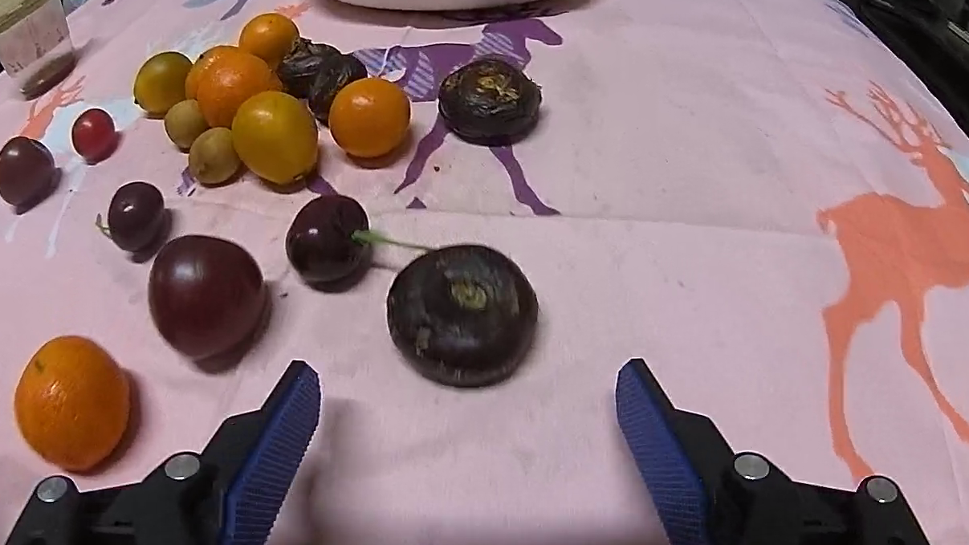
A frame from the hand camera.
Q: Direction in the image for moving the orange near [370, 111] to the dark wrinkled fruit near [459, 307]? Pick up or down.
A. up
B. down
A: B.
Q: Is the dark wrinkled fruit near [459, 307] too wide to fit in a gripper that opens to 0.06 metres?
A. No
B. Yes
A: A.
